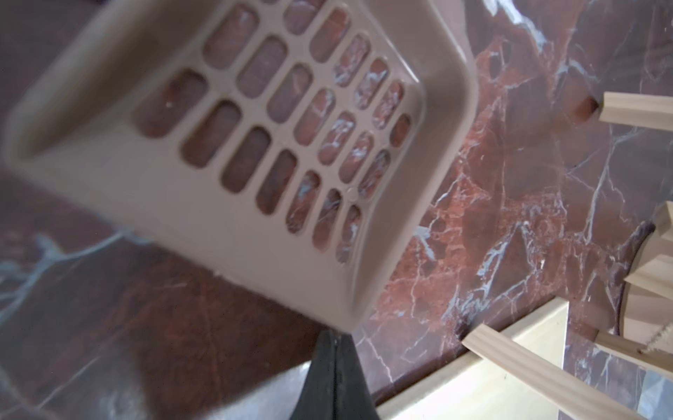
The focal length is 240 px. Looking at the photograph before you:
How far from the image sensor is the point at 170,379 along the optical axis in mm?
76

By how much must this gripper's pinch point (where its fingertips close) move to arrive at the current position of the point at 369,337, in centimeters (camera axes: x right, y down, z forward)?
(1.6, 0.5, 1.4)

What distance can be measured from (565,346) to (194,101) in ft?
1.01

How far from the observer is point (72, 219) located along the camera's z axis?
2.43 inches

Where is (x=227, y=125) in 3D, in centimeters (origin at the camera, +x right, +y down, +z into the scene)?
(-3.3, -2.4, 7.1)

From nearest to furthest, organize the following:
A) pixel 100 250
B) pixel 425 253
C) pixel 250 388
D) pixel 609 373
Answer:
pixel 100 250, pixel 250 388, pixel 425 253, pixel 609 373

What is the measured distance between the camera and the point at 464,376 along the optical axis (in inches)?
5.31

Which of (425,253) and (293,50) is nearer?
(293,50)

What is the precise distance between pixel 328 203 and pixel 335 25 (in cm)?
5.7

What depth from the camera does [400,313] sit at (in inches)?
4.55

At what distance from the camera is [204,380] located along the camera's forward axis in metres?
0.08

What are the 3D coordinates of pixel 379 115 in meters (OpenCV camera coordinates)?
(0.017, -0.034, 0.091)

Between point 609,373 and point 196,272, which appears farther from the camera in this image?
point 609,373

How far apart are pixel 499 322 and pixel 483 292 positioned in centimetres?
3.1

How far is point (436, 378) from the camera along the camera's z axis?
129 mm

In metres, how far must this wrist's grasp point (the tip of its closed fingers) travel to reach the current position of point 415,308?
0.05

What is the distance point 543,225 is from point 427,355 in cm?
11.9

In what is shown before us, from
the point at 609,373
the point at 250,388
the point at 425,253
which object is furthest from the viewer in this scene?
the point at 609,373

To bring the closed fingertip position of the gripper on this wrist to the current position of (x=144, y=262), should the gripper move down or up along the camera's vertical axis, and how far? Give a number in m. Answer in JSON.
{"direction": "up", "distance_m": 0.036}

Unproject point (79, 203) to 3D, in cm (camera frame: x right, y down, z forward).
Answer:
(-6.7, -0.1, 6.2)

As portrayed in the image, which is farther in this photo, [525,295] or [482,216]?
[525,295]

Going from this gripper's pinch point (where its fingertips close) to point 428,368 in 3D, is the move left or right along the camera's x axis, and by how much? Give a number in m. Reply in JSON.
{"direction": "right", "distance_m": 0.051}

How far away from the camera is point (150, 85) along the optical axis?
6.3cm

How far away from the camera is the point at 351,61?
0.08 meters

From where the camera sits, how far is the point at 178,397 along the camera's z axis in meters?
0.08

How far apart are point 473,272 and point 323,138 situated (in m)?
0.12
